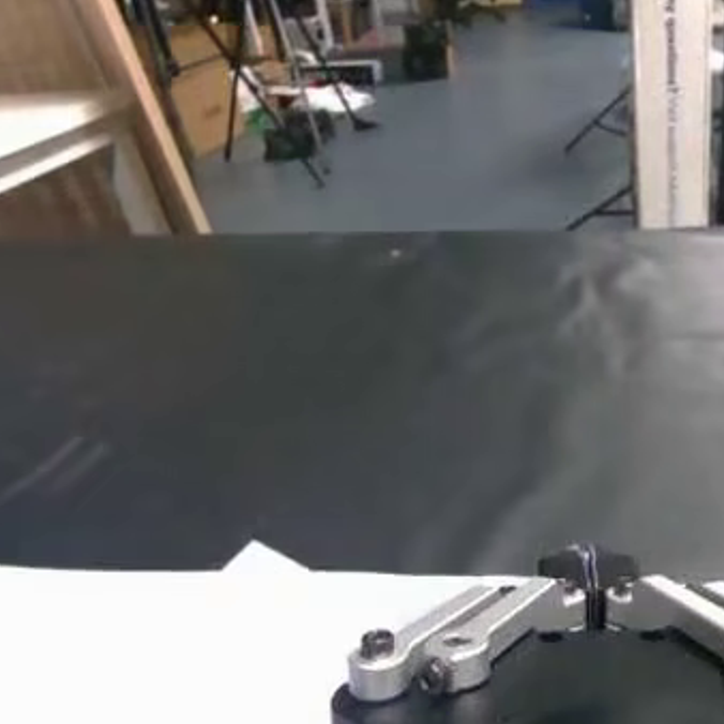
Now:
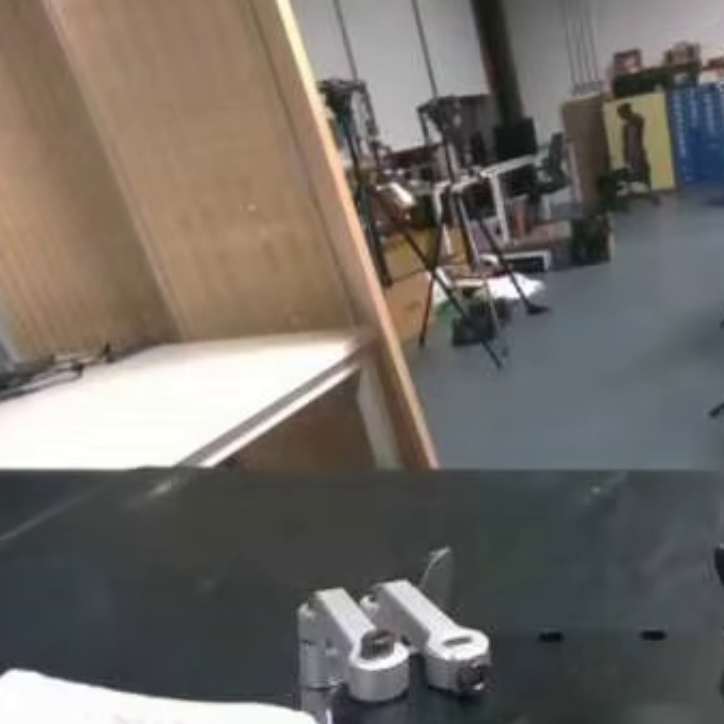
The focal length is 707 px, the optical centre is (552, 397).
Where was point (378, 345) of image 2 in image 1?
[134, 113]
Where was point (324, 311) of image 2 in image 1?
[63, 71]
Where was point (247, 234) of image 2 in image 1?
out of view
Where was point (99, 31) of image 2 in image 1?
out of view
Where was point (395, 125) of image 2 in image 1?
out of view
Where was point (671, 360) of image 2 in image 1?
[511, 185]
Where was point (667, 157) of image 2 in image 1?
out of view
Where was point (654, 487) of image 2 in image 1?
[475, 248]
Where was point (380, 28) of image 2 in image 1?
out of view
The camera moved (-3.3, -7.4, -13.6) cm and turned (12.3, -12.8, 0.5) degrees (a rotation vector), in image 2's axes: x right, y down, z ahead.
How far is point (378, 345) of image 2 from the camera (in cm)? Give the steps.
In image 1: (134, 113)
Lens distortion: small
Corrected for the turn = (134, 113) rotated by (-12.3, 12.8, -0.5) degrees = (340, 298)
Shift in y = 298 - 345 = -47 px
Pixels from centre = 298 - 397 = -99 px
Depth = (focal length * move down - pixels from centre * move ahead) / shift = (707 * (-7.4) - (-99) * (-13.6)) / (-47) = (-5231.8 - 1346.4) / (-47) = -6578.2 / (-47) = 140.0 cm
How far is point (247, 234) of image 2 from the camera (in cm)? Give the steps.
In image 1: out of view, so can't triangulate
Estimated depth: about 168.9 cm
